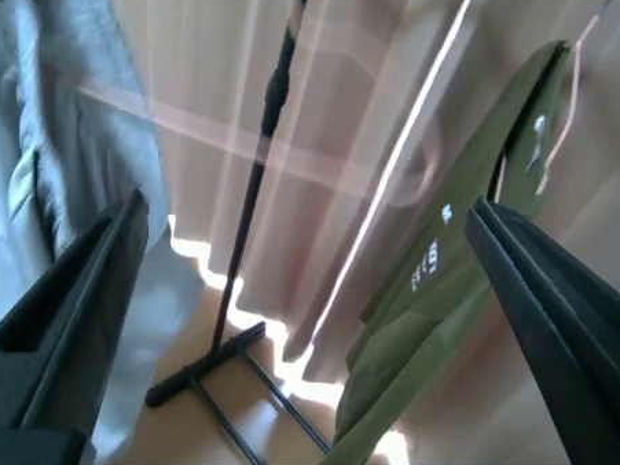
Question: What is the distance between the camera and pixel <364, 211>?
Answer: 83.8 cm.

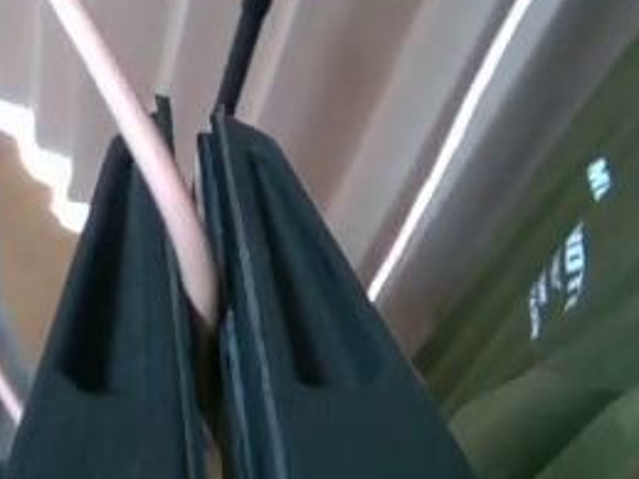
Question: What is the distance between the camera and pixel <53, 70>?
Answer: 126.4 cm.

